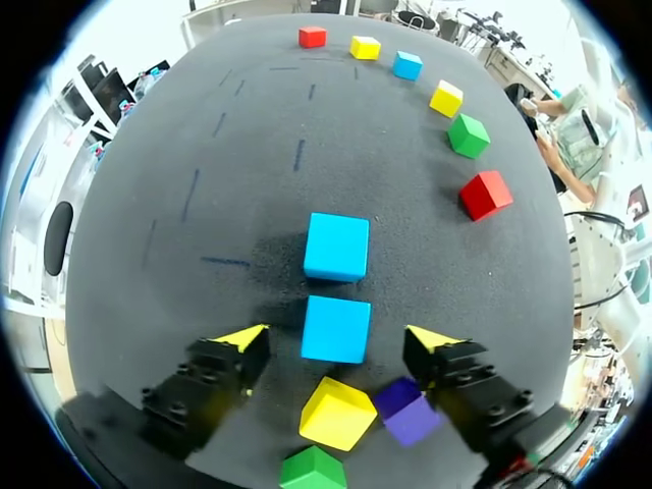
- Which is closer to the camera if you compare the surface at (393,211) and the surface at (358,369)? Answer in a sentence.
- Of the surface at (393,211) and the surface at (358,369), the shallower in depth is the surface at (358,369).
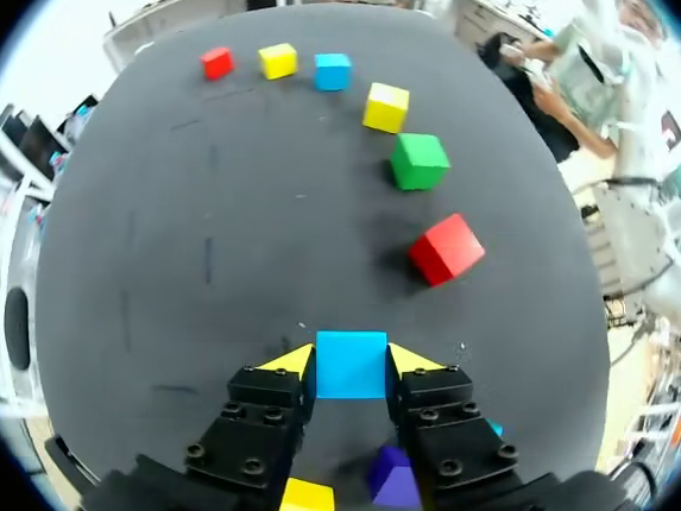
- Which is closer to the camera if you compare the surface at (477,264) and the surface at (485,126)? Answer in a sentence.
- Of the surface at (477,264) and the surface at (485,126), the shallower in depth is the surface at (477,264).
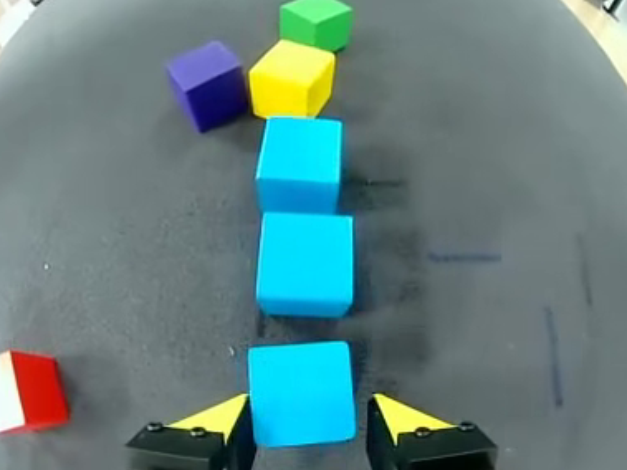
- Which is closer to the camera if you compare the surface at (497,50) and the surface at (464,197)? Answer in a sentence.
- Of the surface at (497,50) and the surface at (464,197), the shallower in depth is the surface at (464,197).
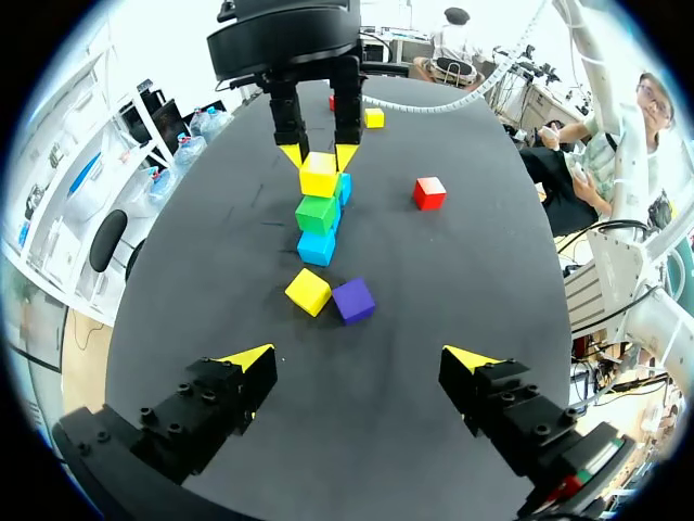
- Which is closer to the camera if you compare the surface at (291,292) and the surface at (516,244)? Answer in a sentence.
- Of the surface at (291,292) and the surface at (516,244), the shallower in depth is the surface at (291,292).
